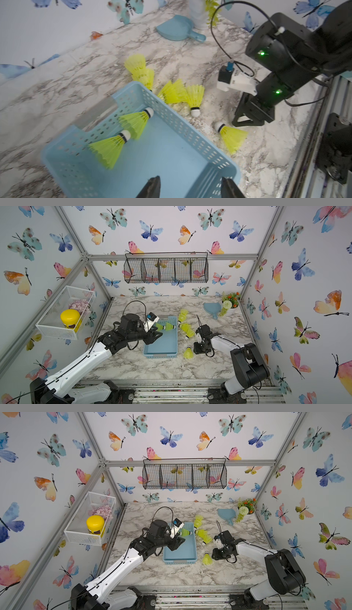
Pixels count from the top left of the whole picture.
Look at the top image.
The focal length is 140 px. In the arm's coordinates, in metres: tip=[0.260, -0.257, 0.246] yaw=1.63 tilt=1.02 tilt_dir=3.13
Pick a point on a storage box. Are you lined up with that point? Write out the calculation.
Storage box: pixel (193, 138)
Going straight down, the gripper lands at: (177, 191)
Offset right in the picture: about 0.031 m
Offset up in the picture: about 0.094 m
Picture right, in the arm's axes = (cos(yaw), sin(yaw)) = (cos(1.63), sin(1.63)) = (-0.059, 0.998)
Picture up, in the arm's axes = (-sin(yaw), cos(yaw)) = (-0.998, -0.059)
Move = offset right * picture right + offset up * picture up = 0.031 * (-0.059, 0.998) + 0.094 * (-0.998, -0.059) = (-0.096, 0.025) m
Goal = tip + move = (0.260, -0.257) + (-0.096, 0.025) = (0.164, -0.232) m
Length of the move = sqrt((-0.096)^2 + 0.025^2) = 0.099 m
Lined up (within 0.02 m)? 0.099 >= 0.02, so no
